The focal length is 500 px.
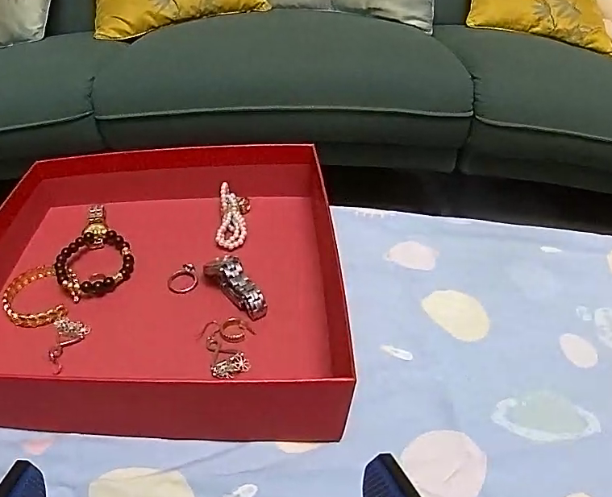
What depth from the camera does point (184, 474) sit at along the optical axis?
0.210 m

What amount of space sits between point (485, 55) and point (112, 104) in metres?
0.734

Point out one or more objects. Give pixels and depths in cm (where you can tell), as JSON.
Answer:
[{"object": "pearl strand", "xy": [232, 220]}, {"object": "dark bead bracelet", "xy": [94, 269]}, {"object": "shallow red box", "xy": [118, 407], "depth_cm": 21.0}, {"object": "silver watch", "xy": [235, 284], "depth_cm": 30.6}, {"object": "ring", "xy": [182, 280]}, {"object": "gold bangle", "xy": [30, 300]}]

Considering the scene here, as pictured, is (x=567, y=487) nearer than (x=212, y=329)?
Yes

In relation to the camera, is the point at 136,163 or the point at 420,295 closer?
the point at 420,295

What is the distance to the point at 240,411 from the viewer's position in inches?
8.45

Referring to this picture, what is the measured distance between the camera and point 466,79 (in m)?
0.860

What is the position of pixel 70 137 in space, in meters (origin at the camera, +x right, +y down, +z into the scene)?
(-0.439, -0.229, 0.866)

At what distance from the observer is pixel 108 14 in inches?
41.33

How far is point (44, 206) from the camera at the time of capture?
393 millimetres

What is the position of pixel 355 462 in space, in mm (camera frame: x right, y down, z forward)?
(27, 102, 225)

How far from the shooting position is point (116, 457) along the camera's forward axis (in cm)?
21.7

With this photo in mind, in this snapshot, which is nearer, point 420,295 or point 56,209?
point 420,295

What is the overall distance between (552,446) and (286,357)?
0.163m

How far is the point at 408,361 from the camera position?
0.919 ft

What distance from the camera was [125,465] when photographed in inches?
8.41

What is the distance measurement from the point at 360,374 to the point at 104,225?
23.1 cm

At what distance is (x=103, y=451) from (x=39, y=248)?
206mm
